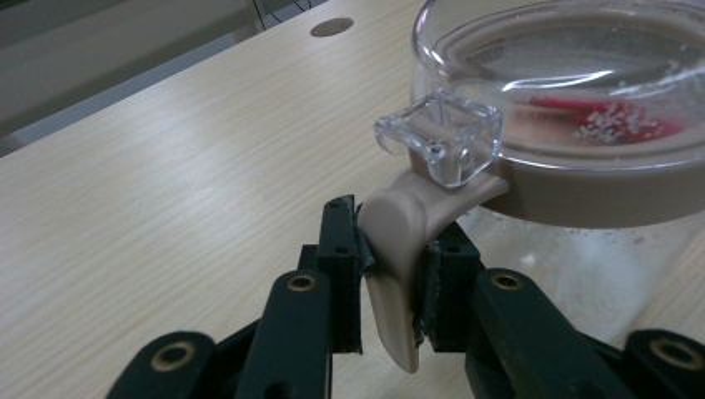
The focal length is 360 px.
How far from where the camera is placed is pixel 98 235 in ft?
0.73

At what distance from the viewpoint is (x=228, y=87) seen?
1.107 feet

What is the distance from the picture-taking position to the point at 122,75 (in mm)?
1249

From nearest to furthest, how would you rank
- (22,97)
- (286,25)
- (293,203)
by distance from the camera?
(293,203) < (286,25) < (22,97)

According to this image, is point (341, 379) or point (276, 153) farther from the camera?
point (276, 153)

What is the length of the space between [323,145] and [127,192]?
0.14 meters

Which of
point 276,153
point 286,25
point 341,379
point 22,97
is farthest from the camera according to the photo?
point 22,97

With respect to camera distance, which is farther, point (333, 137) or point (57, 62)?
point (57, 62)

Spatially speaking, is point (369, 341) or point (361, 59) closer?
point (369, 341)

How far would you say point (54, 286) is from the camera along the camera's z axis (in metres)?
0.20

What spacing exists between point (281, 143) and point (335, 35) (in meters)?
0.18

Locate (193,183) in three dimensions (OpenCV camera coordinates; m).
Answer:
(-0.105, -0.010, 0.240)

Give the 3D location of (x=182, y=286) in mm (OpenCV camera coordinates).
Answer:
(-85, 44, 180)

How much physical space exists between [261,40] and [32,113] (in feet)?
4.00

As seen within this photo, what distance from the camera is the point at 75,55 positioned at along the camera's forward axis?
1.16 metres

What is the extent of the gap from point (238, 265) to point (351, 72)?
200mm

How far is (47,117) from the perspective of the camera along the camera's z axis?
4.314 feet

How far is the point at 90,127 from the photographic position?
0.34 meters

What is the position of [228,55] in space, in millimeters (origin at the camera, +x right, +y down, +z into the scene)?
(-135, -159, 398)

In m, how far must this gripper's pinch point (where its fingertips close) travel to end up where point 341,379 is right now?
0.07

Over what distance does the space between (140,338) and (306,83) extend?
228 mm

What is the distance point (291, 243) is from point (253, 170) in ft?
0.24

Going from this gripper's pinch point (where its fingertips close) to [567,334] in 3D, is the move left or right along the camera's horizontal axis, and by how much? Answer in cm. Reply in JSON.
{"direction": "right", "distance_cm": 2.3}

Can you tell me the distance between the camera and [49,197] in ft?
0.87

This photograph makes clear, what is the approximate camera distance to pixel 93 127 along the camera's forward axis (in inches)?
13.15

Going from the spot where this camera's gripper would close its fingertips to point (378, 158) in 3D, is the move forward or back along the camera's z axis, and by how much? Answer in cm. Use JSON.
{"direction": "forward", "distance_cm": 10.8}

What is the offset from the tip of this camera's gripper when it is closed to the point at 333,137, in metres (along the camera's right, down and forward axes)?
(-0.022, -0.049, 0.134)
